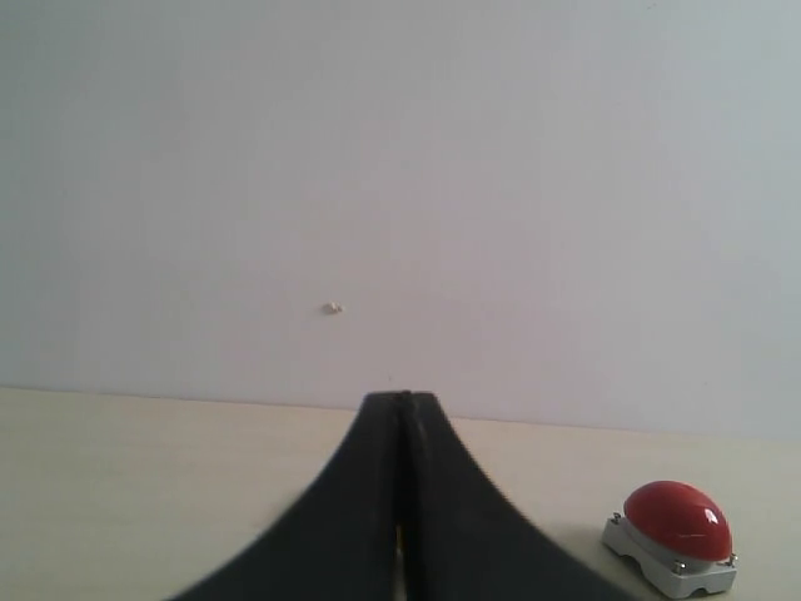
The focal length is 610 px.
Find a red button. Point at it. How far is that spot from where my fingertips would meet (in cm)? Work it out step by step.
Where the fingertips would meet: at (406, 437), depth ≈ 12.0 cm
Red button: at (673, 513), depth ≈ 50.3 cm
Forward = object depth - fingertip depth = 50.3 - 12.0 = 38.3 cm
Right of the fingertips ≈ 22.1 cm
Down from the fingertips ≈ 16.3 cm
Distance = √(forward² + right² + down²) = √(38.3² + 22.1² + 16.3²) = 47.1 cm
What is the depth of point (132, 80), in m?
0.611
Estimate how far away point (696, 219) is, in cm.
78.7
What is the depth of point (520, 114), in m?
0.703
